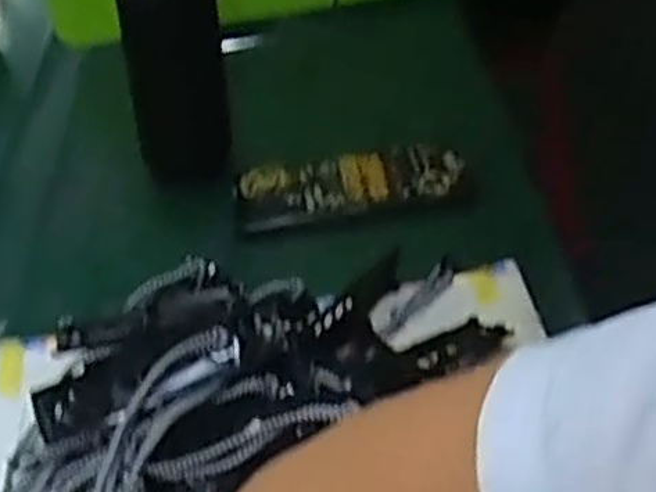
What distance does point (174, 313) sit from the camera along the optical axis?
48.5 centimetres

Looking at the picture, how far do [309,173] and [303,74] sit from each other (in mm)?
76

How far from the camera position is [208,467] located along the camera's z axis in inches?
15.99

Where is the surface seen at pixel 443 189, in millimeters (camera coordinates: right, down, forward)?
(77, -38, 632)

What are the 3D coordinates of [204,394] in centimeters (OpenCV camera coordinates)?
(-5.8, 7.0, 43.6)

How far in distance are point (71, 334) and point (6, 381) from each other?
9.5 centimetres

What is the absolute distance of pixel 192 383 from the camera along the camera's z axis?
1.423 ft

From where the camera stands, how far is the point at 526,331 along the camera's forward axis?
510 millimetres

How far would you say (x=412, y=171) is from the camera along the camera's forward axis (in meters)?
0.64

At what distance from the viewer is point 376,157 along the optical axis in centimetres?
64.3

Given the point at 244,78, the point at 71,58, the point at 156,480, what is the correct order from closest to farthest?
the point at 156,480
the point at 244,78
the point at 71,58

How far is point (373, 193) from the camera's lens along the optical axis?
632mm

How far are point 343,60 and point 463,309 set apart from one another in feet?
0.69

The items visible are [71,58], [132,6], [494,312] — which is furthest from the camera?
[71,58]

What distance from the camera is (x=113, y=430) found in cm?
43.0

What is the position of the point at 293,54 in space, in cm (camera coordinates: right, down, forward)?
(-2.4, -13.2, 65.5)

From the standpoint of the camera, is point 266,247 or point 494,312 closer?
point 494,312

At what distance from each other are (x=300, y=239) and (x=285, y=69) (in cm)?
12.6

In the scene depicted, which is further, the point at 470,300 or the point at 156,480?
the point at 470,300

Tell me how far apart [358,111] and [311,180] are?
3.62 inches

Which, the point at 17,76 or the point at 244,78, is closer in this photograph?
the point at 244,78

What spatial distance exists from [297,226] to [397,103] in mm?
130

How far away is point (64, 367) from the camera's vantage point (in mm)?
449
